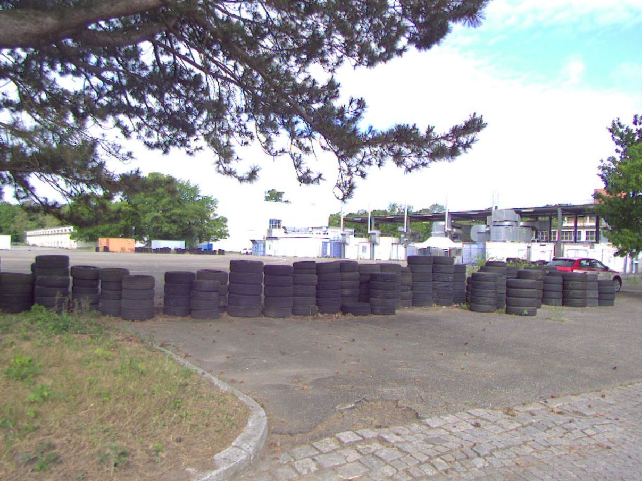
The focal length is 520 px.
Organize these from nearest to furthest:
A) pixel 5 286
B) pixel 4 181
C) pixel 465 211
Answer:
pixel 5 286
pixel 4 181
pixel 465 211

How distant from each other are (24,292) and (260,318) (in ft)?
15.4

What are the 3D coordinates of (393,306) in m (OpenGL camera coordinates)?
(1.76, -1.59, -13.24)

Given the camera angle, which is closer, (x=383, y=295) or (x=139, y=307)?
(x=139, y=307)

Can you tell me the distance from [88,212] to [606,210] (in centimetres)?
1911

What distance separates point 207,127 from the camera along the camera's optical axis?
7033 millimetres

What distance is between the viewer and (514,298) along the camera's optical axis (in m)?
12.9

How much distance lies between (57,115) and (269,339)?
4.42 metres

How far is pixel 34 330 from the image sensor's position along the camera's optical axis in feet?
19.3

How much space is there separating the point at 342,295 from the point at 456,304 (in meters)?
3.43

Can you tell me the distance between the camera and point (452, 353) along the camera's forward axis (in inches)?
305

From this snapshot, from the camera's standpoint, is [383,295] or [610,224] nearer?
[383,295]

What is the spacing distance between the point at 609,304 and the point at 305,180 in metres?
13.2

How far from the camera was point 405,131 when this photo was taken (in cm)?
785

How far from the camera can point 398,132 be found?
7.86 m

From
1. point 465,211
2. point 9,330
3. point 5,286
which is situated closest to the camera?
point 9,330

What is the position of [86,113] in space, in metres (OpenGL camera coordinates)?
(-3.36, 1.75, -7.25)

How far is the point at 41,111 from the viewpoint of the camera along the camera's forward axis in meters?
6.95

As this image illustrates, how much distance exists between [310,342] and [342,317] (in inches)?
127

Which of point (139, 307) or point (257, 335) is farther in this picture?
point (139, 307)

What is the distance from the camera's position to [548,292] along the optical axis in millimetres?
16951

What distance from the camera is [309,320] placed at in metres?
10.6

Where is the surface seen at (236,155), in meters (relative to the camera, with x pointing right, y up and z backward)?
(-1.14, 1.09, -6.99)
